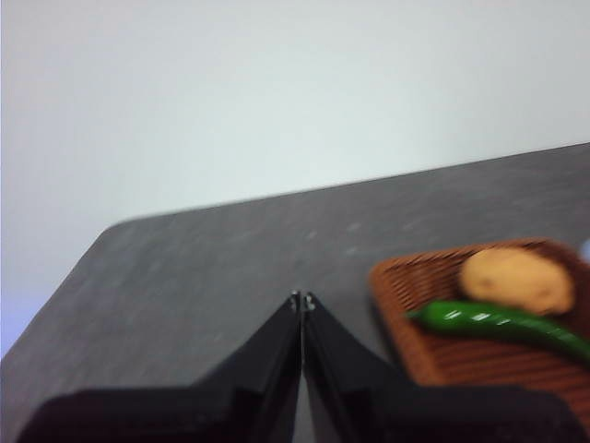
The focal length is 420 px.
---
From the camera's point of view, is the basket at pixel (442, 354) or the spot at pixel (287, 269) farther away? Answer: That would be the spot at pixel (287, 269).
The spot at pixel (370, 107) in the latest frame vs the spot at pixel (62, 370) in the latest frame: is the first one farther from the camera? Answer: Yes
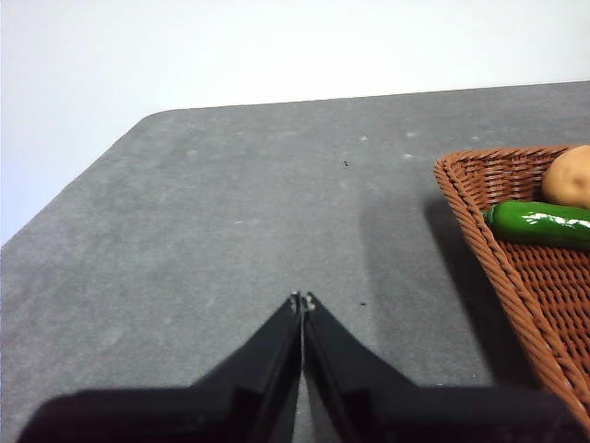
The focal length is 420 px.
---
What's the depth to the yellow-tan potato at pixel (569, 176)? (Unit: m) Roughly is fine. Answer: Roughly 0.31 metres.
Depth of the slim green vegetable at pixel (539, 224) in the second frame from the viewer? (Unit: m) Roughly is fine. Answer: Roughly 0.31 metres from the viewpoint.
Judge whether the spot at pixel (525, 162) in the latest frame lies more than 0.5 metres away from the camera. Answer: No
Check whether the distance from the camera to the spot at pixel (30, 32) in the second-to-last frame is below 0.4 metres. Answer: No
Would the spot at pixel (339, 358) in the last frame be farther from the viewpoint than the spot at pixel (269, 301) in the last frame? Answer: No
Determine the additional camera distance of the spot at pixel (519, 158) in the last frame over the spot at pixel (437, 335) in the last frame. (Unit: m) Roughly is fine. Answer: 0.08 metres more distance.
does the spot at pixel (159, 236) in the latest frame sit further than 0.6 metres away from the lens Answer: No
